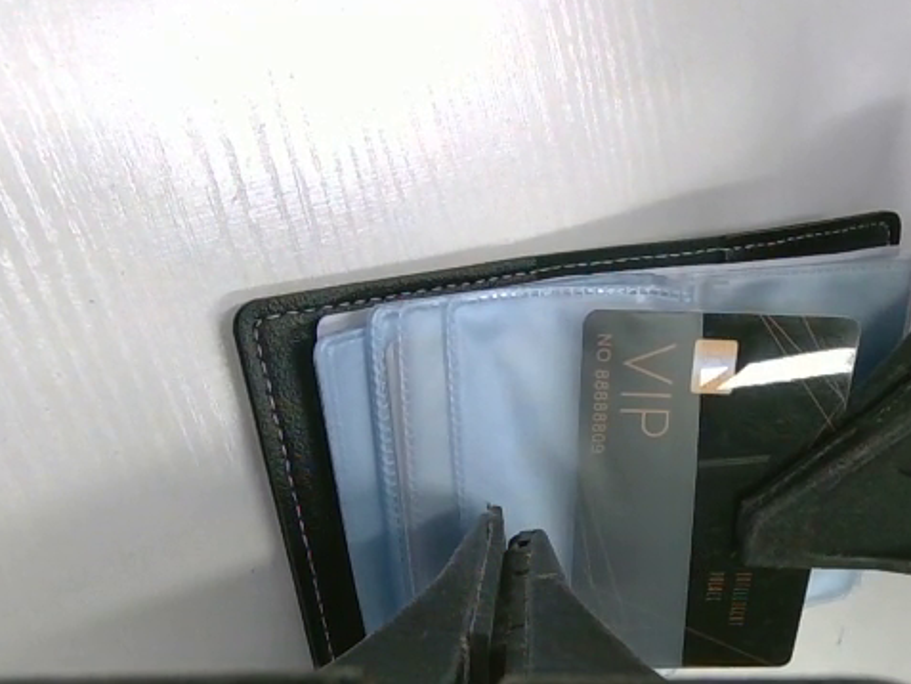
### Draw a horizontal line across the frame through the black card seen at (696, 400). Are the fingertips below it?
Yes.

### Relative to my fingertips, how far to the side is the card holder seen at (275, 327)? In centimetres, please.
4 cm to the left.

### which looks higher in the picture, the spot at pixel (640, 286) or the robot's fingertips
The spot at pixel (640, 286).

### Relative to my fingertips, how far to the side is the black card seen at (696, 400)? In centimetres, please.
4 cm to the right.

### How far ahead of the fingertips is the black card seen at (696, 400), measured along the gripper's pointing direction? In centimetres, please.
2 cm.

